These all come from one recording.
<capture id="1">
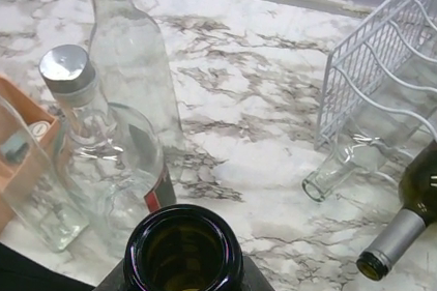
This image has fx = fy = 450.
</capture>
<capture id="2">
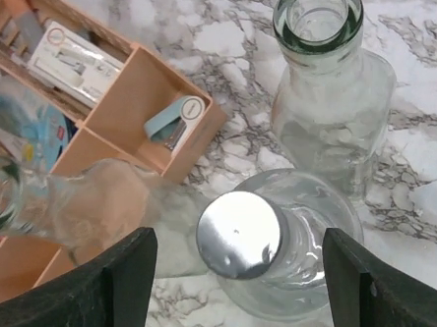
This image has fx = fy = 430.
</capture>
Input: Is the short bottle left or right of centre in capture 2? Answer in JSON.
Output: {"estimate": "left"}
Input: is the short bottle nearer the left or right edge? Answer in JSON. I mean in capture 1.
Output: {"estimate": "left"}
